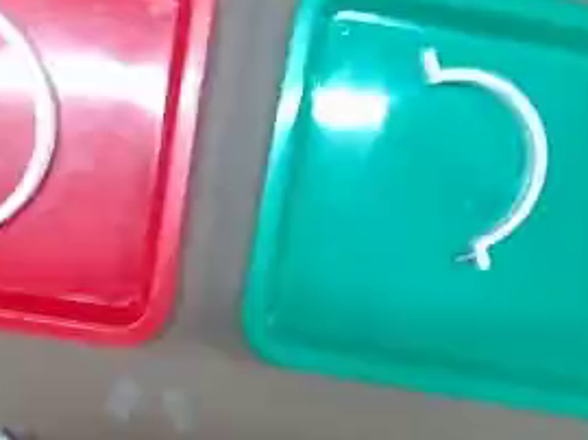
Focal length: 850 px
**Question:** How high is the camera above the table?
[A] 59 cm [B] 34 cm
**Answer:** [A]

